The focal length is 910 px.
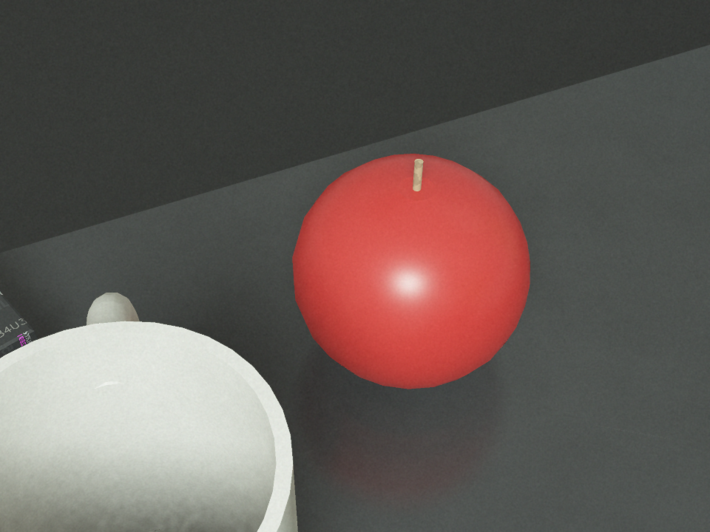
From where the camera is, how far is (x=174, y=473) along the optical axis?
0.223m

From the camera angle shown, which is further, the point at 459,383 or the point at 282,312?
the point at 282,312

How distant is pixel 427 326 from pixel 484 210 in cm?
3.9

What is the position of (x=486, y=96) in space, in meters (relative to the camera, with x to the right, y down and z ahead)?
(0.238, -0.308, 1.649)

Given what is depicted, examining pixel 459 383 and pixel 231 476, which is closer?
pixel 231 476

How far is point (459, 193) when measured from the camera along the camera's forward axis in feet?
0.878

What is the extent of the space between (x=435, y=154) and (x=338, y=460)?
0.511ft

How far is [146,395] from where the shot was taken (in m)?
0.200

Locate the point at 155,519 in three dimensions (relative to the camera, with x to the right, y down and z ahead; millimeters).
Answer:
(-52, 66, 238)

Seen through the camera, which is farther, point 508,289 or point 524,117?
point 524,117

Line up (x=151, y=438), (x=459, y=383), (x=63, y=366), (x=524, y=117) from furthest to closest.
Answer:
(x=524, y=117), (x=459, y=383), (x=151, y=438), (x=63, y=366)

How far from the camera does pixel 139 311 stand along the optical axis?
12.79 inches

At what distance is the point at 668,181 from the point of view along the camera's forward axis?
1.238 ft

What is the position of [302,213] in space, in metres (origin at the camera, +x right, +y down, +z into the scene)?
(-0.021, -0.021, 0.362)

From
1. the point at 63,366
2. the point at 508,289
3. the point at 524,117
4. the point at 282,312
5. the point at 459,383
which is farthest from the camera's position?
the point at 524,117

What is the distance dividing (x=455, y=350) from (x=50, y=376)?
12.0cm

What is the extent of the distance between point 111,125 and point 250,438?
146.9 centimetres

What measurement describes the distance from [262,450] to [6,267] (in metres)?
0.191

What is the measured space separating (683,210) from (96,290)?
231 millimetres

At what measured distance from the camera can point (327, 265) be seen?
0.265m

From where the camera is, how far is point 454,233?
0.259 metres

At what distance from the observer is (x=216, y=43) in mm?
1762

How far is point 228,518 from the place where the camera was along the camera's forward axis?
0.232 m
